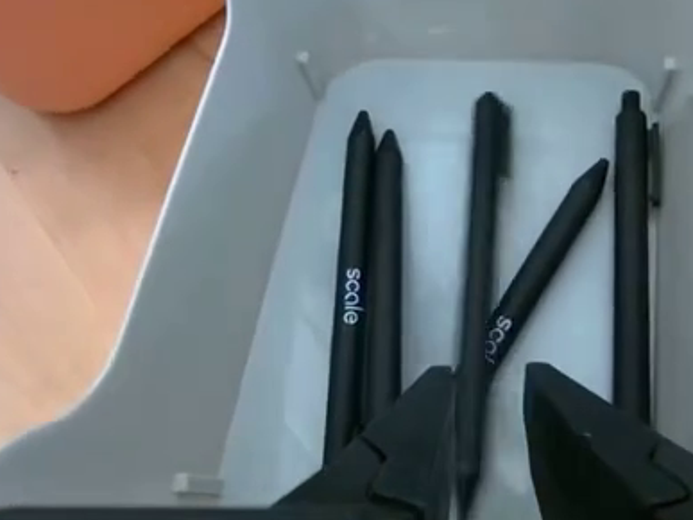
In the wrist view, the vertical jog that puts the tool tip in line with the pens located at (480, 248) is 0.4cm up.
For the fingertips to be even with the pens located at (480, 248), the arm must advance 7.7cm.
